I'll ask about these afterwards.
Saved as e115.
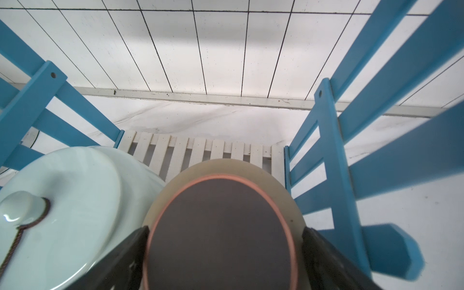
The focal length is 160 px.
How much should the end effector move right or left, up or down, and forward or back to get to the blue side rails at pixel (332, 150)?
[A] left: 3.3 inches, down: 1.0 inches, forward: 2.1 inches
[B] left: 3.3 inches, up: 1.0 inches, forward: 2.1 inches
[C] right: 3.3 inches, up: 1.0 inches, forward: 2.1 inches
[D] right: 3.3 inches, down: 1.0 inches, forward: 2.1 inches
[C] right: 3.3 inches, up: 1.0 inches, forward: 2.1 inches

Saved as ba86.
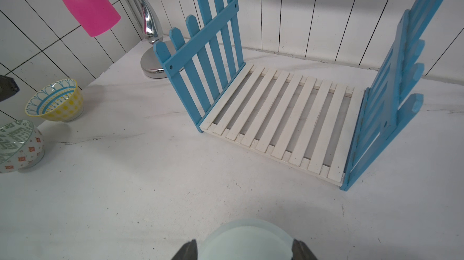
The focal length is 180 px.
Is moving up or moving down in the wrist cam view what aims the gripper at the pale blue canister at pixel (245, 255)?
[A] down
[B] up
[A] down

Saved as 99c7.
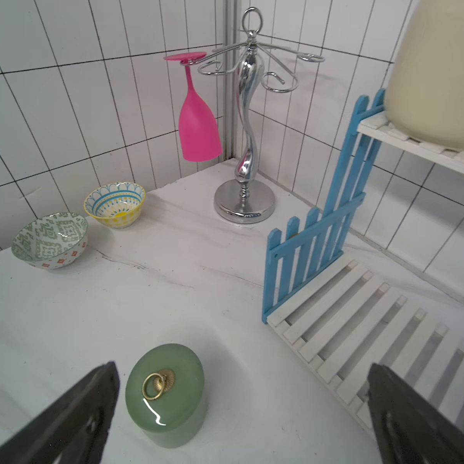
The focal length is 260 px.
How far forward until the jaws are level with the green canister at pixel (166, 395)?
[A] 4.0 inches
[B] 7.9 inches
[A] 4.0 inches

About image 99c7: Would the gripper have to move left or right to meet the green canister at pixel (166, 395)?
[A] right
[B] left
[B] left

